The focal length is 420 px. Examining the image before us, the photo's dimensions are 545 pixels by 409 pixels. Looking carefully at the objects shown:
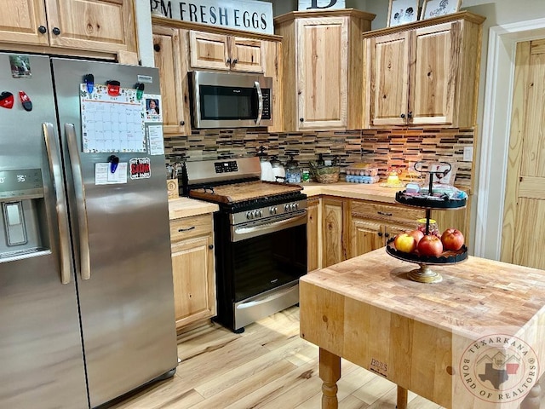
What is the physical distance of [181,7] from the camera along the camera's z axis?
9.89 ft

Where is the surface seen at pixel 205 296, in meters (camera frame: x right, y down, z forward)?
(-0.47, 0.65, 2.93)

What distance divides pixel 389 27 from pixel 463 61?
657mm

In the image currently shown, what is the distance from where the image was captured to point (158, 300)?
2322mm

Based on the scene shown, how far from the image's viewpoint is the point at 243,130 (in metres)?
3.68

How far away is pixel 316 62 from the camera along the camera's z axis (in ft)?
11.4

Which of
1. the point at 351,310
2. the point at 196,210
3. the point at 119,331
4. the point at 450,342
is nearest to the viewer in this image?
the point at 450,342

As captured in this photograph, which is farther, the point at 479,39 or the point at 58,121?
the point at 479,39

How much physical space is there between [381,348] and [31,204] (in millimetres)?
1548

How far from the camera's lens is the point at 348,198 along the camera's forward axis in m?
3.44

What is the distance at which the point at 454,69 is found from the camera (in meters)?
3.01

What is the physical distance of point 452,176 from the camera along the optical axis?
131 inches

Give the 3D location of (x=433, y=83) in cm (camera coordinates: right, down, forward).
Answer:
(120, -91, 312)

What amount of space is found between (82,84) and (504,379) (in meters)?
1.98

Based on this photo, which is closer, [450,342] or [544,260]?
[450,342]

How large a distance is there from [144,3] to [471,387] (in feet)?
7.66

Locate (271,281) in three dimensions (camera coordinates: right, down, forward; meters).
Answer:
(-0.01, 0.58, 3.16)

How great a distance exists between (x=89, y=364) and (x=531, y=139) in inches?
129

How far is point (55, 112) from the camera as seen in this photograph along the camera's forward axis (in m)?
1.83

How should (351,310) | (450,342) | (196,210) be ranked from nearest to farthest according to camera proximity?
(450,342), (351,310), (196,210)

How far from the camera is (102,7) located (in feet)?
7.07

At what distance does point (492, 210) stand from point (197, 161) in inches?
92.3
